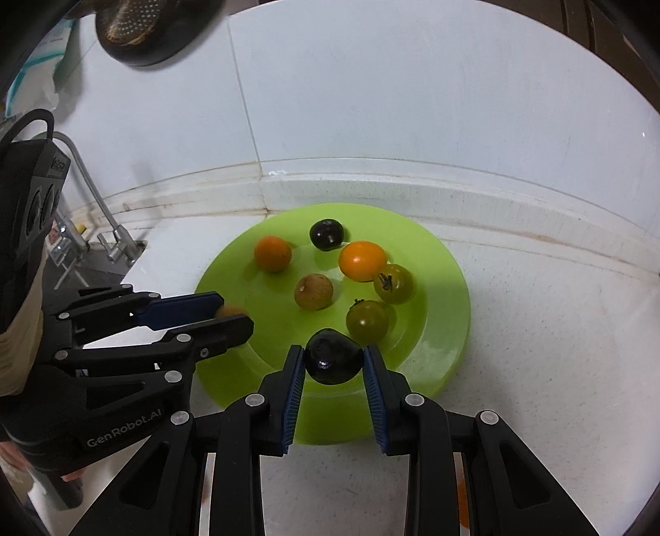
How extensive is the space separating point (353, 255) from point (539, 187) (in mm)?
224

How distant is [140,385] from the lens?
65 mm

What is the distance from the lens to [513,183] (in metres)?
0.20

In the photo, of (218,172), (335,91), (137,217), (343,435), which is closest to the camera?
(343,435)

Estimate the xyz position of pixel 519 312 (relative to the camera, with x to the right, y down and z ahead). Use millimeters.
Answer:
(156, 24, 172)

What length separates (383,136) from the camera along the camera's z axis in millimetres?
212

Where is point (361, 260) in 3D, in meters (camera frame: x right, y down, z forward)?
(0.020, -0.017, 0.187)

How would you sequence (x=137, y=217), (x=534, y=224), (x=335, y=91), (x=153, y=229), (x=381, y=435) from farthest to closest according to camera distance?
(x=137, y=217) → (x=153, y=229) → (x=534, y=224) → (x=335, y=91) → (x=381, y=435)

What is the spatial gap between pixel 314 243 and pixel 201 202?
0.20 meters

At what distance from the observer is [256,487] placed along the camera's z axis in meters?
0.04

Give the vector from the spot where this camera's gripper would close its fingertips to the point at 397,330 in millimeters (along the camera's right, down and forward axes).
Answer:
(43, -4, 40)

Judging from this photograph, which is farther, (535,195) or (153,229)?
(153,229)

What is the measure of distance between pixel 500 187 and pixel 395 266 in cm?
16.0

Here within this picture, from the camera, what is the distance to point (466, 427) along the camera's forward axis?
6.1 cm

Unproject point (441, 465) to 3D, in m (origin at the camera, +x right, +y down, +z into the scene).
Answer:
(0.026, 0.044, 0.046)

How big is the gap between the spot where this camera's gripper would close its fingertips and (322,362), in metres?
0.02

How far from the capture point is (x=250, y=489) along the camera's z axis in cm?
4.2

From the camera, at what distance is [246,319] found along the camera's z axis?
135mm

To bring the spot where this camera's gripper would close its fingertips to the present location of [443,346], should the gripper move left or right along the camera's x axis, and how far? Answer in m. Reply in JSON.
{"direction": "right", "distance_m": 0.068}

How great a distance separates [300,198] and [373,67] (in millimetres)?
162

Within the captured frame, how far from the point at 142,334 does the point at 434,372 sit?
25.5cm

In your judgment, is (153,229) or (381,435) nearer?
(381,435)

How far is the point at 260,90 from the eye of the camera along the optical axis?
0.19 metres

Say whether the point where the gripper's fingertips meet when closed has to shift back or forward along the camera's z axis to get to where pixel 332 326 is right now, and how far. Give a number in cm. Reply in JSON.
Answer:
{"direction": "forward", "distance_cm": 5.1}

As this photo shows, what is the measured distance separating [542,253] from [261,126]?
1.092ft

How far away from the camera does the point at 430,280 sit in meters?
0.18

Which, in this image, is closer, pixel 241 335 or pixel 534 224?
pixel 241 335
